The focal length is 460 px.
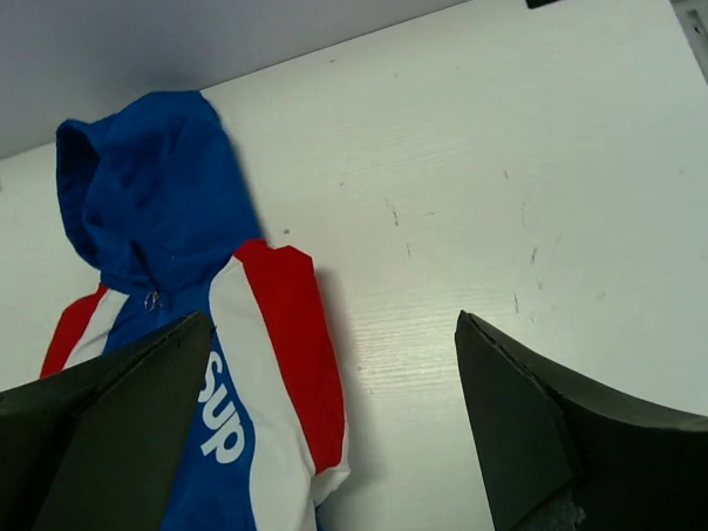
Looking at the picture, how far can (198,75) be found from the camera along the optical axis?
54.8 centimetres

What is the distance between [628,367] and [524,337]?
75mm

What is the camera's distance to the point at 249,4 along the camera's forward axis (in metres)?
0.46

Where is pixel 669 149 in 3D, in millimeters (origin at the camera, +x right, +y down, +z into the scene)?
(257, -94, 372)

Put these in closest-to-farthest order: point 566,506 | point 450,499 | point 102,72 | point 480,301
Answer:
point 566,506
point 450,499
point 480,301
point 102,72

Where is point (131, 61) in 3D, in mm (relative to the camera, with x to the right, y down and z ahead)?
(-253, -232, 520)

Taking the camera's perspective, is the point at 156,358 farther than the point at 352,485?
No

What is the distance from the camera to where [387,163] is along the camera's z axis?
449 millimetres

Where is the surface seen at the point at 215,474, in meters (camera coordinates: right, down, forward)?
(-0.109, 0.164, 0.356)

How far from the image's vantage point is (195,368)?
13.3 cm

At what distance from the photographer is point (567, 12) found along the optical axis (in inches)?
17.25

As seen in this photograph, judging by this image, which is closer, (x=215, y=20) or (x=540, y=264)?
(x=540, y=264)

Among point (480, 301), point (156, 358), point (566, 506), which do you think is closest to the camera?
point (566, 506)

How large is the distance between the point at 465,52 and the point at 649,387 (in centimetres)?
34.5

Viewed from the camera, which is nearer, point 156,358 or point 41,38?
point 156,358

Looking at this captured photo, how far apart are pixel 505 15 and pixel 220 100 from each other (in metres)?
0.33

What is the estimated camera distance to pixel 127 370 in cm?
9.3

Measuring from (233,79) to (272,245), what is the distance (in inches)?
9.09

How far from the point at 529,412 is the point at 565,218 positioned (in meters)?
0.33

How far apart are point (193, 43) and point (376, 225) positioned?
0.29 meters

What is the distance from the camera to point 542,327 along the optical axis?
14.19 inches

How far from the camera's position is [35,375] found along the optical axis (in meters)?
0.51

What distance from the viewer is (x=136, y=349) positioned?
10.5 centimetres
